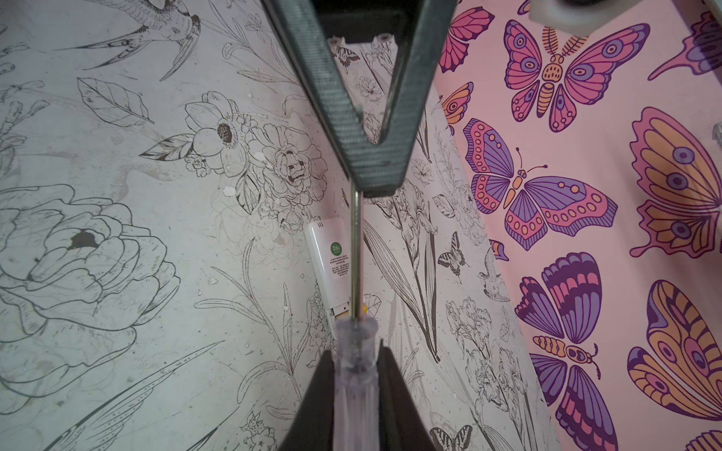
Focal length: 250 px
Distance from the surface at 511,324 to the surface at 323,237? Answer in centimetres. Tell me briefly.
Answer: 45.6 centimeters
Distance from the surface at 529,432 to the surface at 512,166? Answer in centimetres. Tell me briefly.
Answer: 47.8 centimeters
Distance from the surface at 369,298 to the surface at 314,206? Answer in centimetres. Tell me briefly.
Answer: 13.4 centimeters
